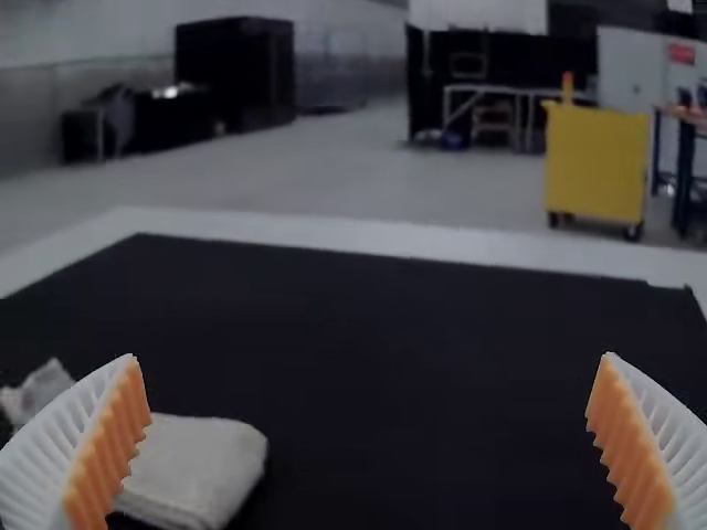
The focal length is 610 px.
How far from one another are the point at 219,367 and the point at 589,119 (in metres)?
3.486

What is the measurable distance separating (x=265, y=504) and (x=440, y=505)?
126 millimetres

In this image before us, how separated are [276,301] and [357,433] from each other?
12.62 inches

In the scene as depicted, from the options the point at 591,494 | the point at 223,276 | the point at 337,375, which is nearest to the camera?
the point at 591,494

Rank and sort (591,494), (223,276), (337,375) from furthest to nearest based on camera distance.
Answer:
1. (223,276)
2. (337,375)
3. (591,494)

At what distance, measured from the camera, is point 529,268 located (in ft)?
3.009

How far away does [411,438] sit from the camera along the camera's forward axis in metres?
0.495

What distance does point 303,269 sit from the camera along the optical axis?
91.4cm

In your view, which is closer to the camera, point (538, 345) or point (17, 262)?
point (538, 345)

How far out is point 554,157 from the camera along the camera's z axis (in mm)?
3693

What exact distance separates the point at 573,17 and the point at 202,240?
239.05 inches

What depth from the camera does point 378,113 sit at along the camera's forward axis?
293.40 inches

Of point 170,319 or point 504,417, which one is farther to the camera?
point 170,319

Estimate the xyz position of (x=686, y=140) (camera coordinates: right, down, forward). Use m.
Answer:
(2.388, -1.013, 3.768)

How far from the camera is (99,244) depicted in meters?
1.063

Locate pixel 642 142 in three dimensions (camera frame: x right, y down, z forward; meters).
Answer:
(1.761, -0.851, 3.365)

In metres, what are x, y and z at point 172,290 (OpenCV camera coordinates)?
(-0.266, 0.018, 0.826)

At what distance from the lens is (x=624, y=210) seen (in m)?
3.553

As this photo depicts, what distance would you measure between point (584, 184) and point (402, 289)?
3.184 meters

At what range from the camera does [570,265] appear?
932 millimetres

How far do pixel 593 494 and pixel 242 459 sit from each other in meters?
0.273

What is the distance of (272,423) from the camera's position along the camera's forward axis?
517 millimetres
